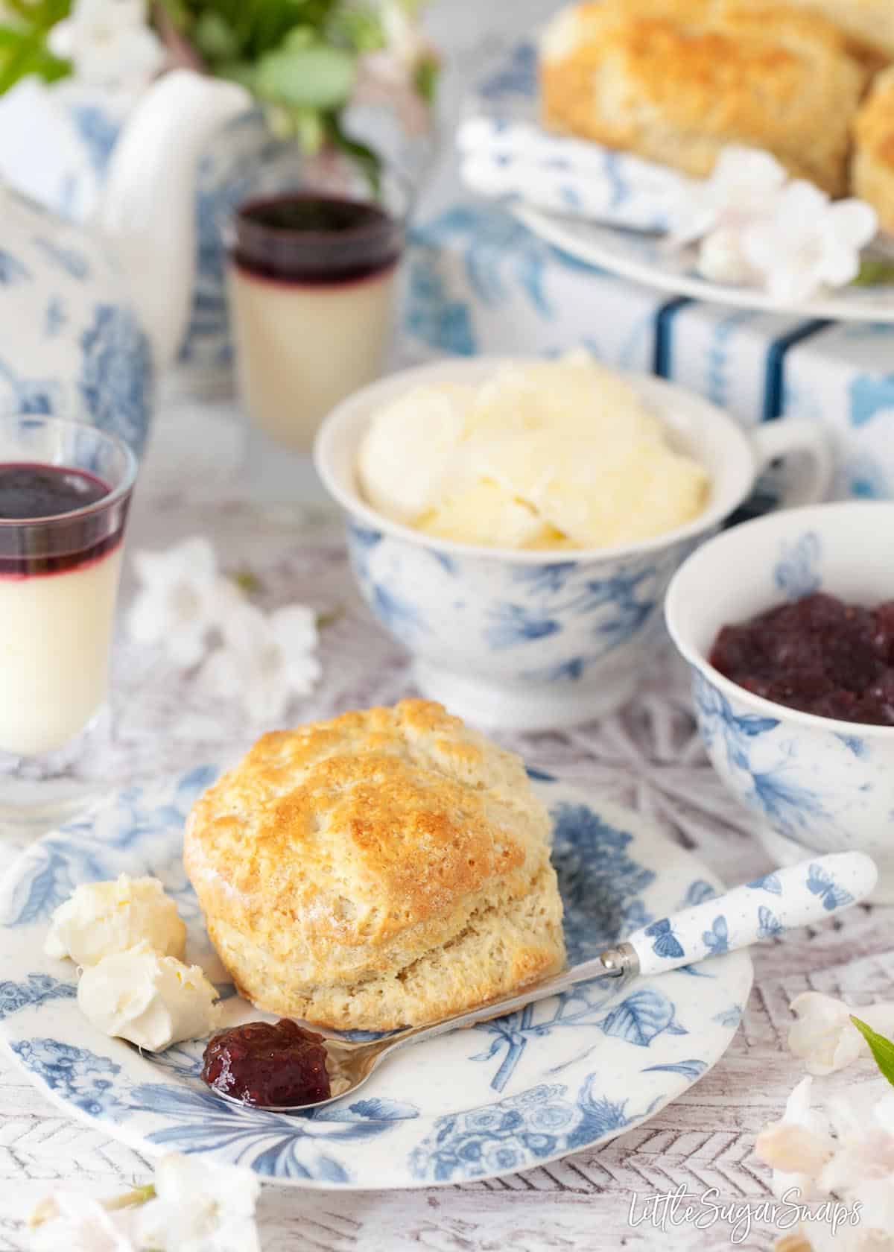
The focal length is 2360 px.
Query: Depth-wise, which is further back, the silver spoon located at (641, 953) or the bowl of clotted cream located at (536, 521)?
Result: The bowl of clotted cream, I'd say.
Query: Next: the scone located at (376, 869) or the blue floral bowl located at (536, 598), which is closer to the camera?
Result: Looks like the scone.
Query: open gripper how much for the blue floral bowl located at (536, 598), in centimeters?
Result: roughly 10.9 centimeters
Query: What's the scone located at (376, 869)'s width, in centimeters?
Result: roughly 7.4 centimeters
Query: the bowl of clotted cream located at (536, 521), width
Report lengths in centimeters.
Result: 11.5 centimeters wide.
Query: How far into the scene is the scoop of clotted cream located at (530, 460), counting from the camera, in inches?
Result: Maybe 21.3 inches.
